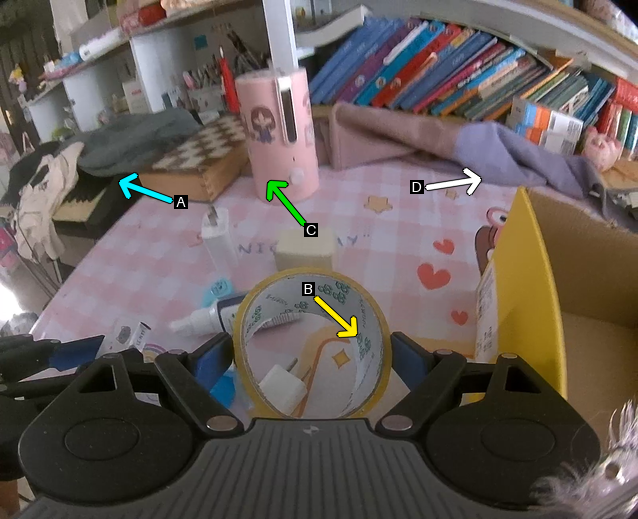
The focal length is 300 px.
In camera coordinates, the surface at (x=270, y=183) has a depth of 35.5 cm.
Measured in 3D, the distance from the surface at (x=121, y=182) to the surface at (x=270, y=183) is 30.7 cm.
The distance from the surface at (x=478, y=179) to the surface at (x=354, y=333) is 36.8 cm.
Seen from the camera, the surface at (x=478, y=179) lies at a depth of 38.9 cm.
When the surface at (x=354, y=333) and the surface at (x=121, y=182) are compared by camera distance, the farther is the surface at (x=121, y=182).
